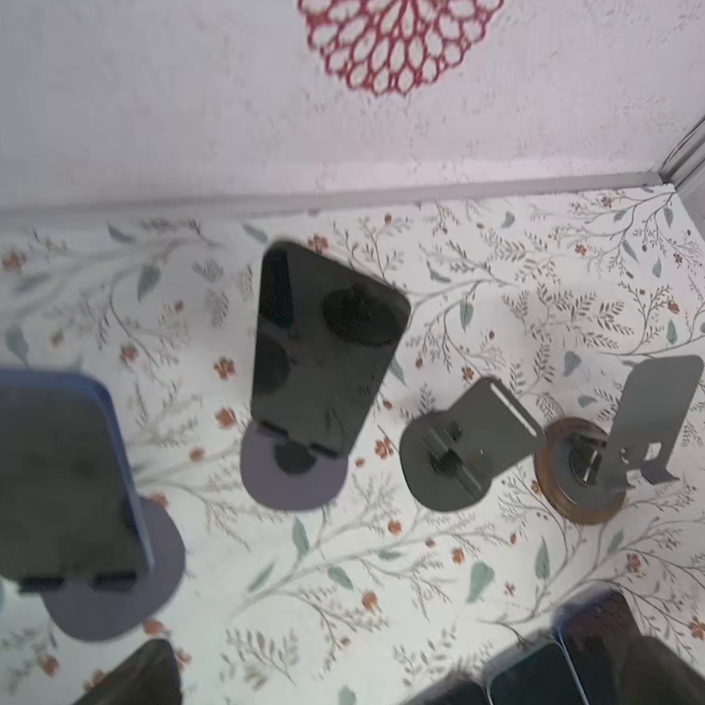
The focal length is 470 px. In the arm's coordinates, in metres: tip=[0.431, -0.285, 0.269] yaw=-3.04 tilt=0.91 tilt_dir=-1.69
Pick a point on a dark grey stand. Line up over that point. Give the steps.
Dark grey stand: pixel (96, 615)
Going straight down, the gripper lands at: (317, 627)
Error right in the image ≈ -0.135 m
Error up in the image ≈ 0.008 m
Image right, in the arm's axes = (cos(yaw), sin(yaw)) = (cos(-3.04), sin(-3.04)) = (-0.995, -0.101)
Image up, in the arm's axes = (-sin(yaw), cos(yaw)) = (0.101, -0.995)
Move = error right × image right + error up × image up = -0.135 × (-0.995, -0.101) + 0.008 × (0.101, -0.995) = (0.135, 0.006) m
Target = tip + move = (0.431, -0.285) + (0.135, 0.006) = (0.566, -0.279) m
Distance to move = √(0.135² + 0.006²) = 0.135 m
Lined up before moving (within 0.02 m)? 0.135 ≥ 0.02, so no
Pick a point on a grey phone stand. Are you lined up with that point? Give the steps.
Grey phone stand: pixel (464, 443)
Going straight down, the gripper lands at: (317, 627)
Error right in the image ≈ 0.092 m
Error up in the image ≈ 0.114 m
Image right, in the arm's axes = (cos(yaw), sin(yaw)) = (cos(-3.04), sin(-3.04)) = (-0.995, -0.101)
Image up, in the arm's axes = (-sin(yaw), cos(yaw)) = (0.101, -0.995)
Move = error right × image right + error up × image up = 0.092 × (-0.995, -0.101) + 0.114 × (0.101, -0.995) = (-0.080, -0.123) m
Target = tip + move = (0.431, -0.285) + (-0.080, -0.123) = (0.351, -0.408) m
Distance to move = √((-0.080)² + (-0.123)²) = 0.147 m
Lined up (within 0.02 m)? 0.147 ≥ 0.02, so no
